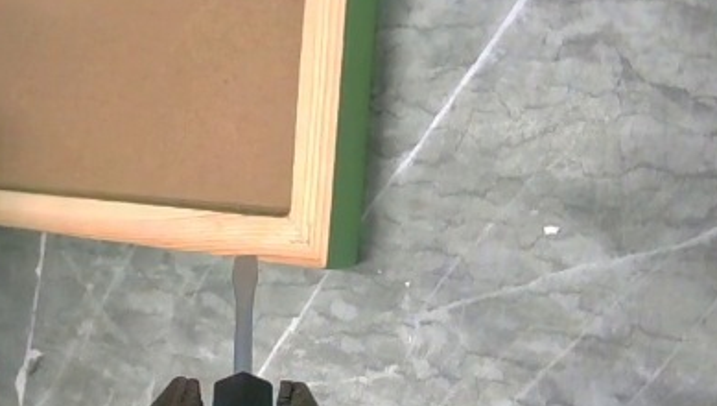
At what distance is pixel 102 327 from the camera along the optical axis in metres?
0.327

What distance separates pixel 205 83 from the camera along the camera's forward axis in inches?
11.28

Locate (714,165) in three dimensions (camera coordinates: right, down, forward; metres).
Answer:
(0.091, -0.009, 0.220)

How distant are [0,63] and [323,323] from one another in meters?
0.188

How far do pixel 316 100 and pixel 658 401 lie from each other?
133 millimetres

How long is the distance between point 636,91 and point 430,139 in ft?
0.198

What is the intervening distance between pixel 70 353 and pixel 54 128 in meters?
0.097

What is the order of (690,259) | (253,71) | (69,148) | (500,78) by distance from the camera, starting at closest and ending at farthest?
(690,259) < (500,78) < (253,71) < (69,148)

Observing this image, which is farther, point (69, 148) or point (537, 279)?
point (69, 148)

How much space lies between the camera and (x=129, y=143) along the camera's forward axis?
305 mm

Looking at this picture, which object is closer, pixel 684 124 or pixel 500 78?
pixel 684 124

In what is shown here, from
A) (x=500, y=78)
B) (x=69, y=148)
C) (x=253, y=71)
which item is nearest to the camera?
(x=500, y=78)

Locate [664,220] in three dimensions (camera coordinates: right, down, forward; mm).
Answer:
(81, 5, 225)

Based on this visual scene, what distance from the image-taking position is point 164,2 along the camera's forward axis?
29.5 centimetres

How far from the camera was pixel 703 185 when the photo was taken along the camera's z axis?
221mm

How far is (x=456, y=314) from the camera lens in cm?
25.2

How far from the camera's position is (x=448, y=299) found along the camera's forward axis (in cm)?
25.4

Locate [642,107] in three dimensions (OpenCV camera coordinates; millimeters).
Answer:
(75, -25, 228)

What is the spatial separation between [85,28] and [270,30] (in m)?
0.088

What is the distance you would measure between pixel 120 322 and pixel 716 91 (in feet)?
0.751

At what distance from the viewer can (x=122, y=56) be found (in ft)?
1.002

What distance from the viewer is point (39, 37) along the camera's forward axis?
1.075ft

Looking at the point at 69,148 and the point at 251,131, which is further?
the point at 69,148
